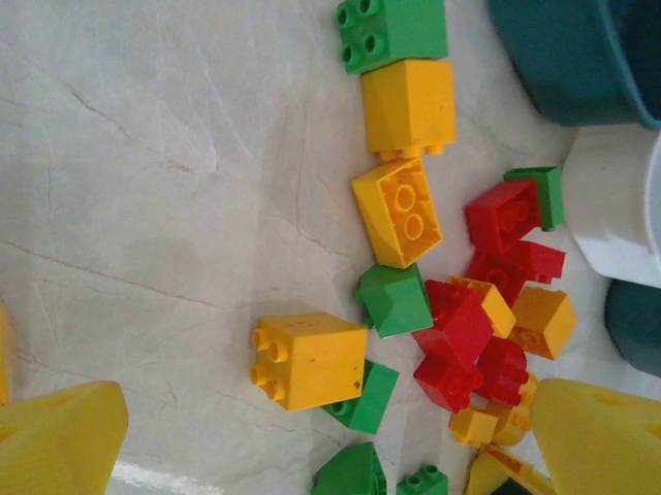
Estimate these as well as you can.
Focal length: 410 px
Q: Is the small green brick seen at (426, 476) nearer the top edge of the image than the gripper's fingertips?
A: no
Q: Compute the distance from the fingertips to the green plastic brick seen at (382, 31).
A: 0.152 metres
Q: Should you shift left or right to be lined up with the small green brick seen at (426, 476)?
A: right
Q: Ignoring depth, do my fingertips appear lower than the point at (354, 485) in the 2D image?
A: no
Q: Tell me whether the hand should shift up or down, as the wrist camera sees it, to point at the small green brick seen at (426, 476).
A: down
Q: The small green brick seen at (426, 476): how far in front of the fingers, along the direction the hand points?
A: 0.098 metres
